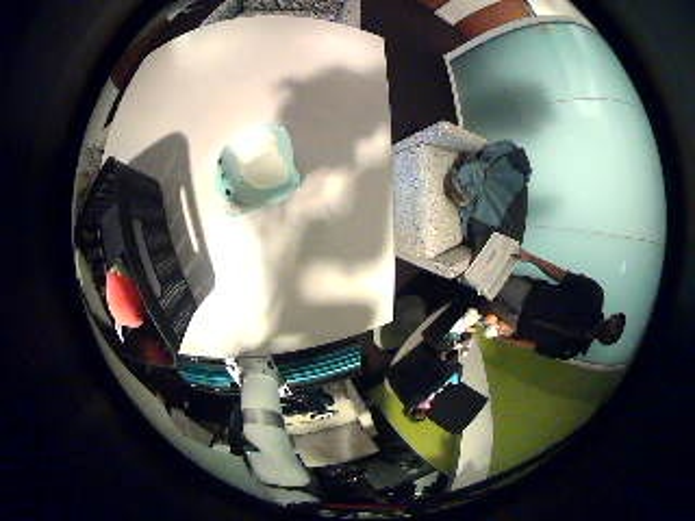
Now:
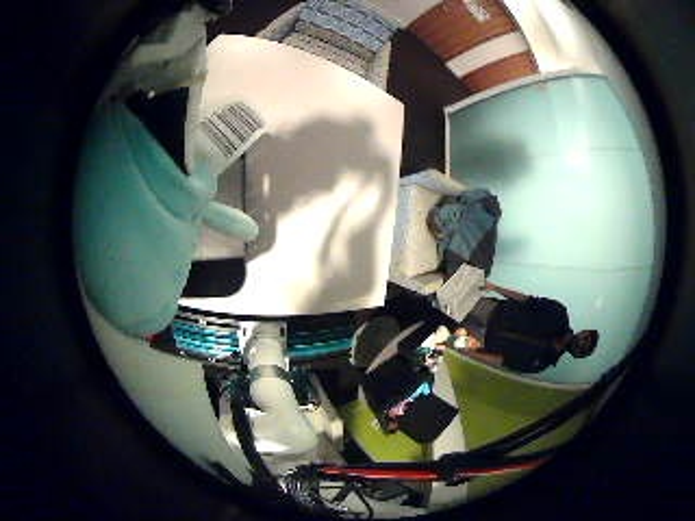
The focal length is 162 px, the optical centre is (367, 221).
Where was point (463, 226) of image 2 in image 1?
[489, 189]
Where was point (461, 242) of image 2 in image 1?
[488, 207]
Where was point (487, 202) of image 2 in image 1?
[514, 157]
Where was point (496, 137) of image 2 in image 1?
[508, 82]
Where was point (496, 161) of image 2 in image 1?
[512, 110]
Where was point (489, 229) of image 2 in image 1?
[519, 189]
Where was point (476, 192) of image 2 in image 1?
[499, 145]
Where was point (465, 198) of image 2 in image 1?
[488, 154]
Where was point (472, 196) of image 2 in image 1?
[495, 151]
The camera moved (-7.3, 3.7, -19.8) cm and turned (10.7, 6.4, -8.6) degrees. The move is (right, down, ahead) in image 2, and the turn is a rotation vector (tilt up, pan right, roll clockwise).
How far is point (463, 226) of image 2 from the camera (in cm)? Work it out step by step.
Same point in image 1: (489, 189)
Lens distortion: too large to triangulate
Estimated depth ≈ 121.1 cm
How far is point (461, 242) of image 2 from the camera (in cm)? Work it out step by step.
Same point in image 1: (488, 207)
Lens distortion: too large to triangulate
Estimated depth ≈ 118.8 cm
